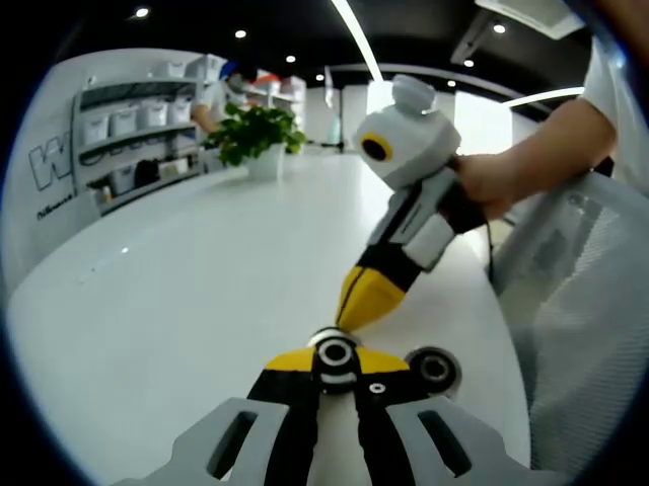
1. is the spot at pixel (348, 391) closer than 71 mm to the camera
Nope
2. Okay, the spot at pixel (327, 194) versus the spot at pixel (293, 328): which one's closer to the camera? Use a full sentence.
Of the spot at pixel (327, 194) and the spot at pixel (293, 328), the lower depth value goes to the spot at pixel (293, 328).
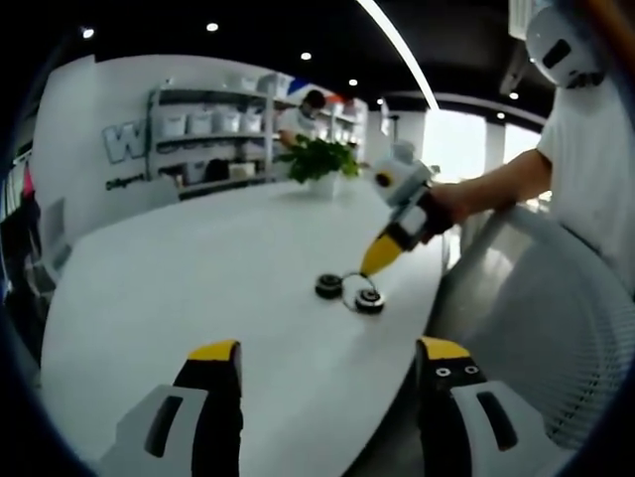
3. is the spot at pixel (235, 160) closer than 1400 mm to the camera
Nope
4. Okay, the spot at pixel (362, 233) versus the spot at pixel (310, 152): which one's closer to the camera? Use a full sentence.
Of the spot at pixel (362, 233) and the spot at pixel (310, 152), the lower depth value goes to the spot at pixel (362, 233).
